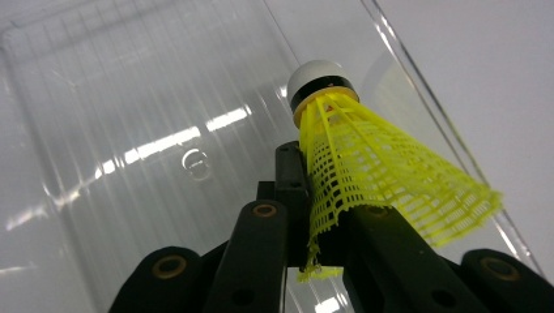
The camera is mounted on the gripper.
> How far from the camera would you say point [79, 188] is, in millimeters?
That's 149 mm.
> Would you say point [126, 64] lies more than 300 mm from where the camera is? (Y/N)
N
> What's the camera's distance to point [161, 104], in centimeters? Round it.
About 16 cm.
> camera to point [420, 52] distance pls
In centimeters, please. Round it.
Estimated at 17 cm.
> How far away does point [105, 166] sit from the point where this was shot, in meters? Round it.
0.15 m from the camera.
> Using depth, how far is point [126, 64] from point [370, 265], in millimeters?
It comes to 166 mm.
